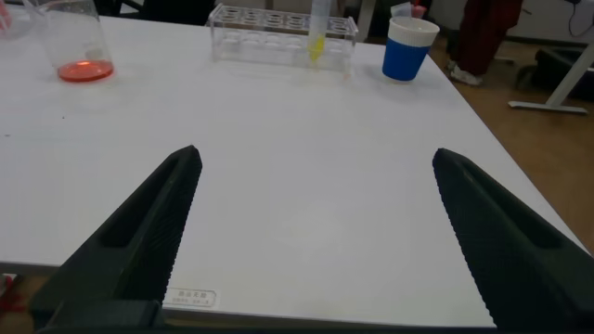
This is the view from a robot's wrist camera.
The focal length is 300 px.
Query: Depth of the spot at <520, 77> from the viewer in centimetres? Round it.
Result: The depth is 249 cm.
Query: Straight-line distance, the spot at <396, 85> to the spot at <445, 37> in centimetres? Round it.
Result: Around 316 cm.
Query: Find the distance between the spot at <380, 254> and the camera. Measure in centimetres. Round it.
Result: 26 cm.
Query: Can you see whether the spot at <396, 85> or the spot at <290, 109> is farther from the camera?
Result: The spot at <396, 85> is the more distant one.
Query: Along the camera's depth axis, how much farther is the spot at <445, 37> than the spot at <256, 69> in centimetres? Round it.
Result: Around 257 cm, I think.
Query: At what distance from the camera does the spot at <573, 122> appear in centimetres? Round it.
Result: Maybe 201 cm.
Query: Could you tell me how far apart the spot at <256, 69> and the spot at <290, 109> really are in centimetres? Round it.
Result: I'd say 13 cm.
